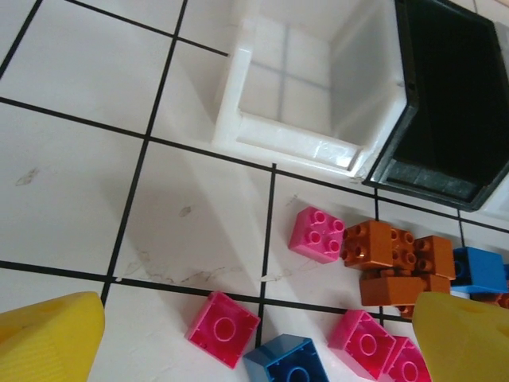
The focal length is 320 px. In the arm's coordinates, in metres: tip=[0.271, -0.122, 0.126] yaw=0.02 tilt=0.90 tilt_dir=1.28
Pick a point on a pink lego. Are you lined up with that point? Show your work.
Pink lego: at (223, 326)
Where the gripper would land if lowered vertically: (187, 312)
Gap right in the image: about 0.019 m
Gap up in the image: about -0.007 m
Image right, in the arm's axes = (cos(yaw), sin(yaw)) = (cos(0.02), sin(0.02)) = (1.000, 0.020)
Image up, in the arm's axes = (-sin(yaw), cos(yaw)) = (-0.020, 1.000)
Move = gap right * image right + gap up * image up = 0.019 * (1.000, 0.020) + (-0.007) * (-0.020, 1.000) = (0.019, -0.007) m
New position = tip + move = (0.271, -0.122) + (0.019, -0.007) = (0.290, -0.129) m
Length of the move = sqrt(0.019^2 + (-0.007)^2) = 0.02025 m
Lined up (within 0.02 m)? 0.02025 >= 0.02, so no
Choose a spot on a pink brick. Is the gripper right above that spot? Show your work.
Pink brick: at (359, 341)
Where the gripper would land if lowered vertically: (187, 312)
Gap right in the image: about 0.112 m
Gap up in the image: about -0.018 m
Image right, in the arm's axes = (cos(yaw), sin(yaw)) = (cos(0.02), sin(0.02)) = (1.000, 0.020)
Image up, in the arm's axes = (-sin(yaw), cos(yaw)) = (-0.020, 1.000)
Move = gap right * image right + gap up * image up = 0.112 * (1.000, 0.020) + (-0.018) * (-0.020, 1.000) = (0.112, -0.016) m
New position = tip + move = (0.271, -0.122) + (0.112, -0.016) = (0.383, -0.138) m
Length of the move = sqrt(0.112^2 + (-0.016)^2) = 0.113 m
Lined up (within 0.02 m)? 0.113 >= 0.02, so no
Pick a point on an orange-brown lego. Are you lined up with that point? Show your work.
Orange-brown lego: at (367, 244)
Where the gripper would land if lowered vertically: (187, 312)
Gap right in the image: about 0.120 m
Gap up in the image: about 0.047 m
Image right, in the arm's axes = (cos(yaw), sin(yaw)) = (cos(0.02), sin(0.02)) = (1.000, 0.020)
Image up, in the arm's axes = (-sin(yaw), cos(yaw)) = (-0.020, 1.000)
Move = gap right * image right + gap up * image up = 0.120 * (1.000, 0.020) + 0.047 * (-0.020, 1.000) = (0.119, 0.049) m
New position = tip + move = (0.271, -0.122) + (0.119, 0.049) = (0.390, -0.073) m
Length of the move = sqrt(0.119^2 + 0.049^2) = 0.129 m
Lined up (within 0.02 m)? 0.129 >= 0.02, so no
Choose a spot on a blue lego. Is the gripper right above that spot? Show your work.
Blue lego: at (479, 268)
Where the gripper would land if lowered vertically: (187, 312)
Gap right in the image: about 0.227 m
Gap up in the image: about 0.033 m
Image right, in the arm's axes = (cos(yaw), sin(yaw)) = (cos(0.02), sin(0.02)) = (1.000, 0.020)
Image up, in the arm's axes = (-sin(yaw), cos(yaw)) = (-0.020, 1.000)
Move = gap right * image right + gap up * image up = 0.227 * (1.000, 0.020) + 0.033 * (-0.020, 1.000) = (0.226, 0.038) m
New position = tip + move = (0.271, -0.122) + (0.226, 0.038) = (0.497, -0.084) m
Length of the move = sqrt(0.226^2 + 0.038^2) = 0.229 m
Lined up (within 0.02 m)? 0.229 >= 0.02, so no
